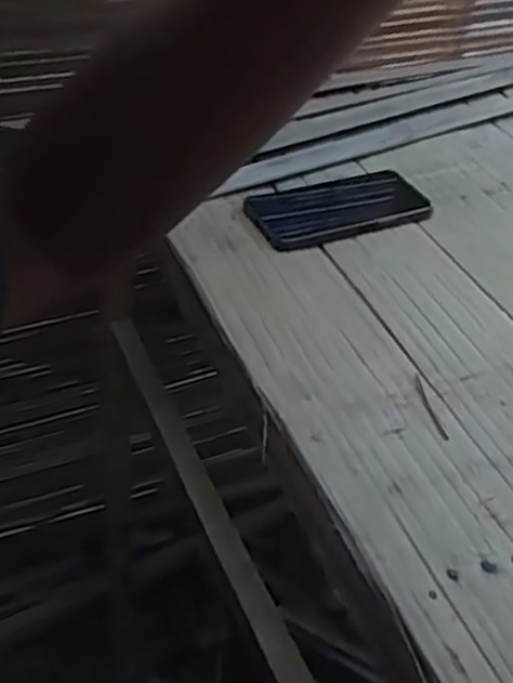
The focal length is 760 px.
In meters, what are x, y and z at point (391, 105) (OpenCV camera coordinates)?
(0.157, -0.275, 0.861)

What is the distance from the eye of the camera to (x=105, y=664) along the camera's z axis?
118.7 centimetres

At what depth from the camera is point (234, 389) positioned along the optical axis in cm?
121.4

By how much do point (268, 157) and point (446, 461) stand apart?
382 millimetres

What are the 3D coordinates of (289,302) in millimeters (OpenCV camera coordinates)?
(27, -31, 598)

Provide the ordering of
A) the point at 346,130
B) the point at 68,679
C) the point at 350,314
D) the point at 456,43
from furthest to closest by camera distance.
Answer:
the point at 68,679
the point at 456,43
the point at 346,130
the point at 350,314

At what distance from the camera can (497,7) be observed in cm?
97.3

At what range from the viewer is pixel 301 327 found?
0.576 metres

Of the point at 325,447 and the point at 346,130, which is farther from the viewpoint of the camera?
the point at 346,130

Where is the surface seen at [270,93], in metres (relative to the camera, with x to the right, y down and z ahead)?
(0.005, -0.085, 0.255)

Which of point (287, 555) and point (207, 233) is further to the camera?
point (287, 555)

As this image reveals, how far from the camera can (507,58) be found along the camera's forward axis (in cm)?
99.3

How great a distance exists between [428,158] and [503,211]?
10.7cm

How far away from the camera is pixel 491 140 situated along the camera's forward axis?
0.828 m

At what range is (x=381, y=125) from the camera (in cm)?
82.8

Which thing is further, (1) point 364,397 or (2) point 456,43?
(2) point 456,43

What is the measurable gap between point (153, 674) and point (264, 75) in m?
1.098

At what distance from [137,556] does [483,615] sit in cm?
96.1

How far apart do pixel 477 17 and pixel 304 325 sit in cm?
62.8

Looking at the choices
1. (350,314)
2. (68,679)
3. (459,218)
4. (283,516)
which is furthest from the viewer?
(283,516)

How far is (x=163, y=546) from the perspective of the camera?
1.310 m

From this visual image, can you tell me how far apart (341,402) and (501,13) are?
728 millimetres

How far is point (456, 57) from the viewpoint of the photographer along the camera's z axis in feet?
3.188
